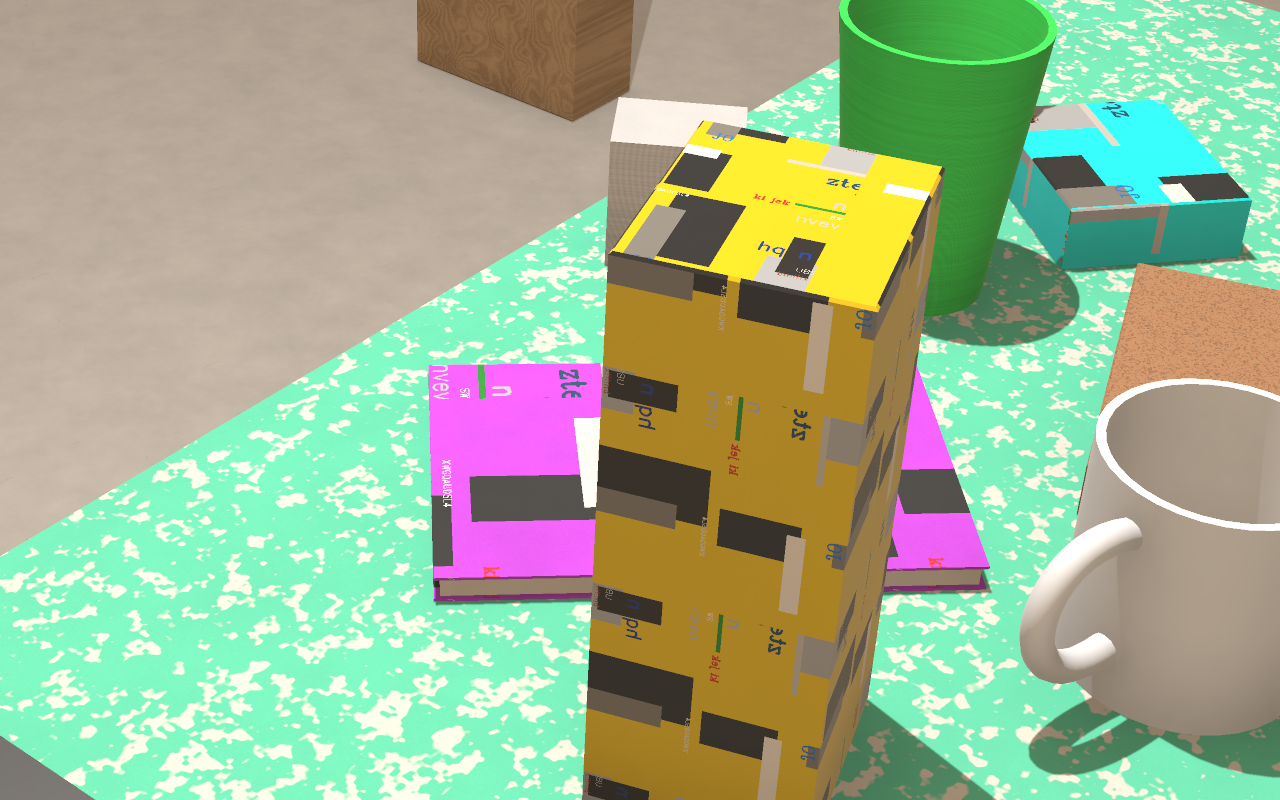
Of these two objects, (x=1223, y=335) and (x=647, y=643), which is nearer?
(x=647, y=643)

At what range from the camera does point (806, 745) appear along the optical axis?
0.552 meters

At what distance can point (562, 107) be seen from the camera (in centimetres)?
286.0

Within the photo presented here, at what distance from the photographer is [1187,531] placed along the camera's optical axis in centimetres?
59.2

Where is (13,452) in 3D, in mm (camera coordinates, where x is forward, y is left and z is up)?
(2191, 642, -54)

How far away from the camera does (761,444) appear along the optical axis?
506mm

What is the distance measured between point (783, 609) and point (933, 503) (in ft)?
0.597

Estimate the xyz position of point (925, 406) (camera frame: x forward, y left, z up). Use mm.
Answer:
(748, -100, -2)

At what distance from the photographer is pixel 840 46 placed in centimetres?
77.9

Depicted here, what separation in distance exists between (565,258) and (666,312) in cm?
34.6

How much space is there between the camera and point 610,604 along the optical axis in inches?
21.57

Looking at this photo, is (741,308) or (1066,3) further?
(1066,3)

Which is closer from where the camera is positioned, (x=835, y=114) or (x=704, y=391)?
(x=704, y=391)

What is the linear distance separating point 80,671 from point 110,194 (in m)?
2.099

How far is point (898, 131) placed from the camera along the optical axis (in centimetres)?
76.6

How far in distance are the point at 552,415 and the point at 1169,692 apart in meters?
0.228

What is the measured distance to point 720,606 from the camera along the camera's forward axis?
536 mm
